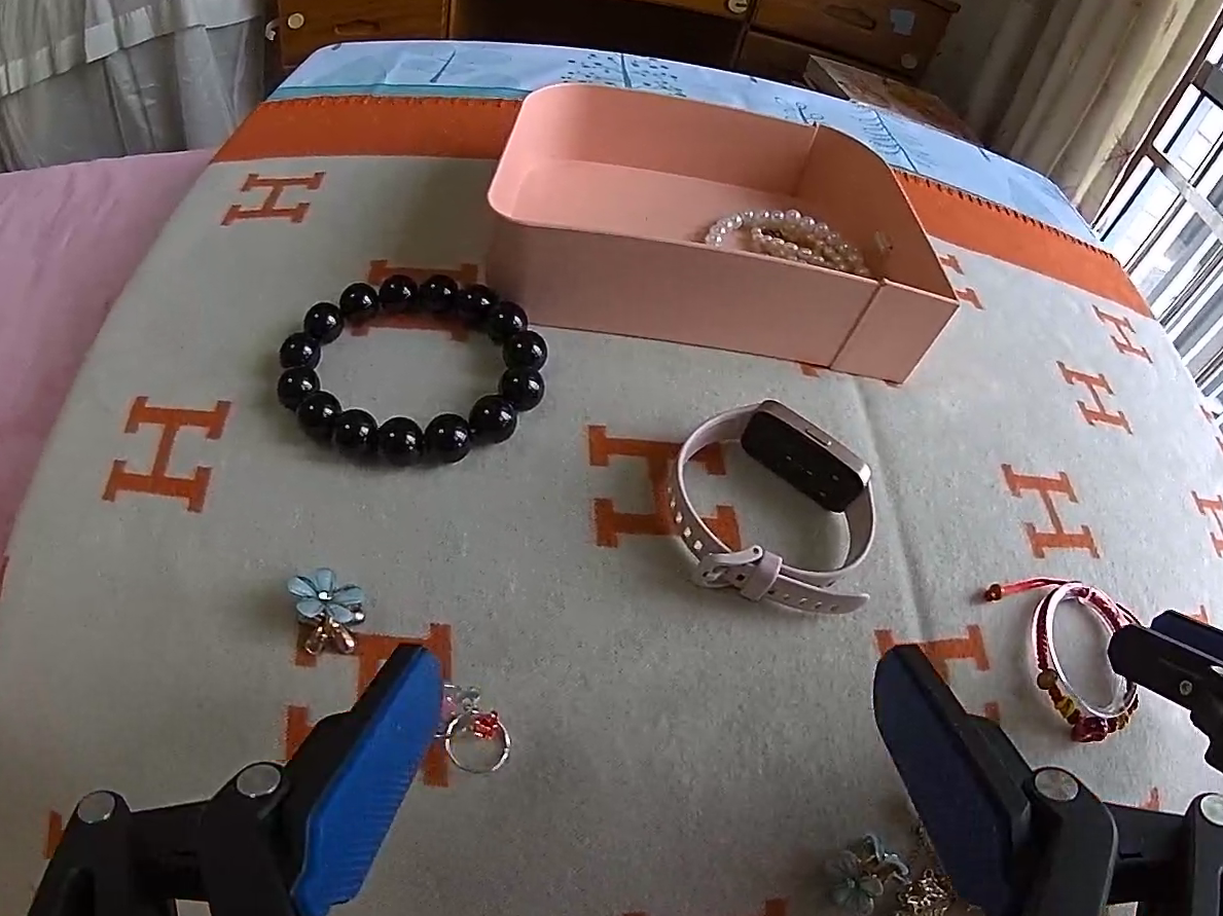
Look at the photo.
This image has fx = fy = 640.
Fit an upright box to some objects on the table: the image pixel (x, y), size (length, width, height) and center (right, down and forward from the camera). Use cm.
1. blue flower hair clip: [859, 874], [1.9, 1.8, 1.6], [6.6, 11.1, 13.3] cm
2. blue flower hair clip: [326, 609], [2.1, 2.0, 1.6], [-7.7, 4.0, 15.6] cm
3. pink smart watch: [818, 466], [6.7, 6.0, 2.2], [5.0, 1.6, 19.0] cm

